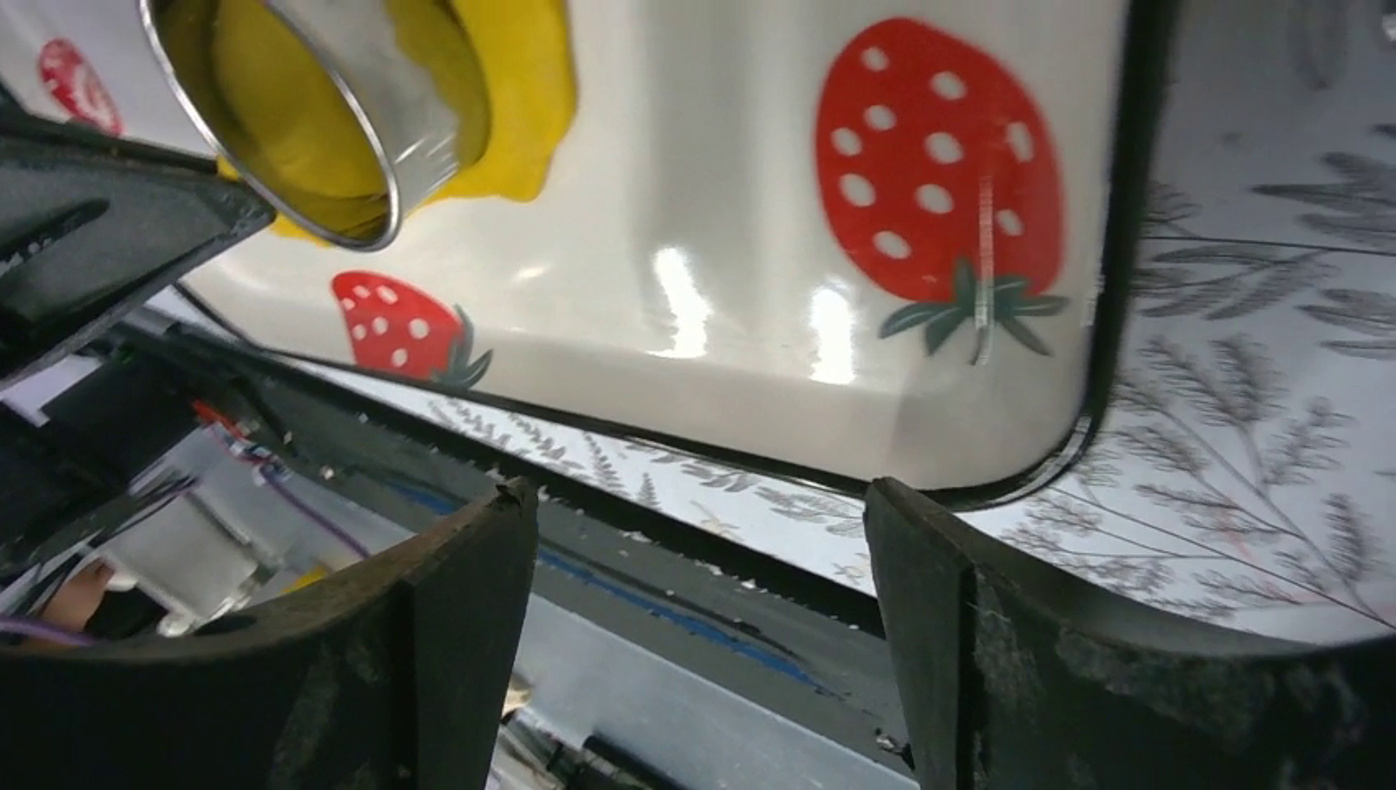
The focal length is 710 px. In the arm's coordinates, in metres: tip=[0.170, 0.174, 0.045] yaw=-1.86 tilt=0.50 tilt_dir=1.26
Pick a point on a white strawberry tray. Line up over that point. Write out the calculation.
White strawberry tray: pixel (787, 280)
Where the gripper would land: (783, 366)
Gap right in the picture ~ -0.001 m
Gap up in the picture ~ 0.026 m
Picture right, in the arm's axes = (cos(yaw), sin(yaw)) = (cos(-1.86), sin(-1.86)) = (-0.285, -0.958)
Picture up, in the arm's axes = (-sin(yaw), cos(yaw)) = (0.958, -0.285)
Move = gap right * picture right + gap up * picture up = -0.001 * (-0.285, -0.958) + 0.026 * (0.958, -0.285) = (0.025, -0.006) m
New position = tip + move = (0.170, 0.174) + (0.025, -0.006) = (0.195, 0.168) m
Length of the move = sqrt(0.025**2 + (-0.006)**2) = 0.026 m
Lined up before the move (within 0.02 m)? 0.026 >= 0.02, so no
